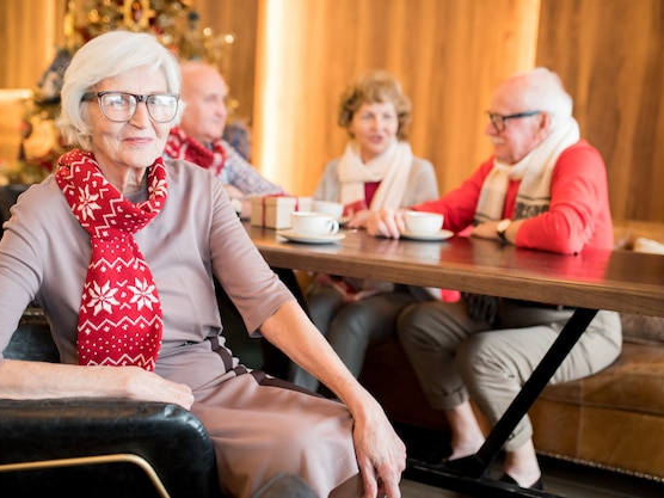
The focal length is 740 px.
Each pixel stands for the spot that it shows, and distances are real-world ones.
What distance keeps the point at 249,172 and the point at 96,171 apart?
1.48 m

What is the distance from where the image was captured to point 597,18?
396cm

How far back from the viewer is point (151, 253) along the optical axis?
1.41 m

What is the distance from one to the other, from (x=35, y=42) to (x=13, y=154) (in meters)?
0.90

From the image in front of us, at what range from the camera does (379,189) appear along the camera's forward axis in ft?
10.1

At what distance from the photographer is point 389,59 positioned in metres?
4.69

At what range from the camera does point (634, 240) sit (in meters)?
2.92

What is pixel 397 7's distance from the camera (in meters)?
4.66

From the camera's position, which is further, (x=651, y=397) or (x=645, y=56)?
(x=645, y=56)

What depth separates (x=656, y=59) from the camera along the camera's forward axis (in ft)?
12.7

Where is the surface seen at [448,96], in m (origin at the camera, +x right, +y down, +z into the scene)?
(0.71, -0.93, 4.54)

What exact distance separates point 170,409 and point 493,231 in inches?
54.1

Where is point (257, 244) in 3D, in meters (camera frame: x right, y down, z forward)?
(-0.19, -0.01, 1.84)

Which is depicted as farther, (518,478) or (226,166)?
(226,166)

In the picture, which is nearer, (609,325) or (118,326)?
(118,326)

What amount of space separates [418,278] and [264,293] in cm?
36

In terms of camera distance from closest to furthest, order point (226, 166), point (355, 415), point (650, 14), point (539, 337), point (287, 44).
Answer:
point (355, 415)
point (539, 337)
point (226, 166)
point (650, 14)
point (287, 44)

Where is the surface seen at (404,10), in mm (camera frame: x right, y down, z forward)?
(450, -1488, 4638)

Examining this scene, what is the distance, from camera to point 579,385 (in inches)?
87.8

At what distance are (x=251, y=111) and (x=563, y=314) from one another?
3463 mm

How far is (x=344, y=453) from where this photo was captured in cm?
120

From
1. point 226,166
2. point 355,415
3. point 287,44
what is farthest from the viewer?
point 287,44

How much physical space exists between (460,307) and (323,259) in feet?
2.50
